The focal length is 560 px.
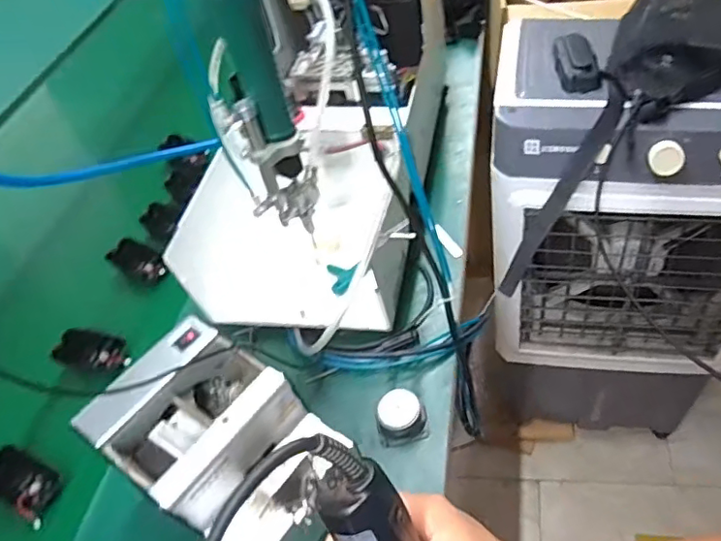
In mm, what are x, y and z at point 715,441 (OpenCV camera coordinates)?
(753, 366, 1067)

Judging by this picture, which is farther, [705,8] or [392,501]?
[705,8]

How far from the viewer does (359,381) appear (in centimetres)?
62.8

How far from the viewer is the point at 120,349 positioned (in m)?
0.72

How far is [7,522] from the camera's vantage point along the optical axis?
1.950ft

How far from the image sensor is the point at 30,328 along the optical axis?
2.615ft

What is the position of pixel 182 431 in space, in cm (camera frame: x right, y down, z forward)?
(-14.0, 13.2, 49.2)

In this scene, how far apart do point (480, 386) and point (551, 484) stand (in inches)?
10.09

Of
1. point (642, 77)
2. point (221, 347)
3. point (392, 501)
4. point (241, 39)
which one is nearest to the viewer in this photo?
point (392, 501)

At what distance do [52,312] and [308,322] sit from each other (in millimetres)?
374

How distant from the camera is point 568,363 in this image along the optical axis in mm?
958

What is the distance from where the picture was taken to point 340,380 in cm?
63.5

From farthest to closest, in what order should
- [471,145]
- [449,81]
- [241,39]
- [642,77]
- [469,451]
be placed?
[469,451] → [449,81] → [471,145] → [642,77] → [241,39]

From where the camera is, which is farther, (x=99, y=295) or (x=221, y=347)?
(x=99, y=295)

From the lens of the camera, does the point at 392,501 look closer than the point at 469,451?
Yes

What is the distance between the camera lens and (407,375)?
0.62 m

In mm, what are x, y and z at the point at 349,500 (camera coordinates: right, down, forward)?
(-4, 117, 291)

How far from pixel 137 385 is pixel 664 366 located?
81.7 cm

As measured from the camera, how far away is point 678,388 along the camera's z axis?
1101 millimetres

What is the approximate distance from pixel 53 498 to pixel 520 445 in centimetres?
90.3

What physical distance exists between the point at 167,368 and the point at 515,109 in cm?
47.8

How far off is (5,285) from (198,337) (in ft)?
1.44

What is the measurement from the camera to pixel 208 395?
1.804ft
